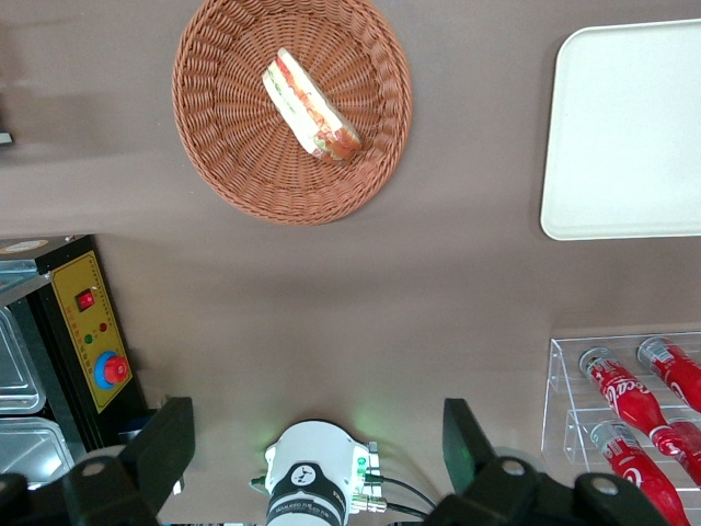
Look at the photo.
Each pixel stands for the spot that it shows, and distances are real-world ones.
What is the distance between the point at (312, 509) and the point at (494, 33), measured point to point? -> Roughly 67.3 cm.
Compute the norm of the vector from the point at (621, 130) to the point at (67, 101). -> Straight line: 74.6 cm.
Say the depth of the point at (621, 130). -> Somewhere near 54.7 cm.
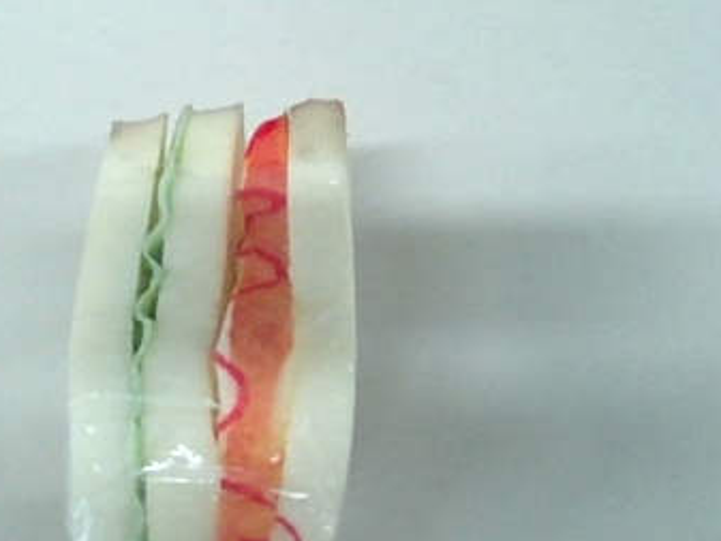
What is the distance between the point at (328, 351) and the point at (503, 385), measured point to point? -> Roughly 12.3 cm.
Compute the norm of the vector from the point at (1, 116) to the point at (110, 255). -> Straight line: 10.3 cm.
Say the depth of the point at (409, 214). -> Somewhere near 22.7 cm.
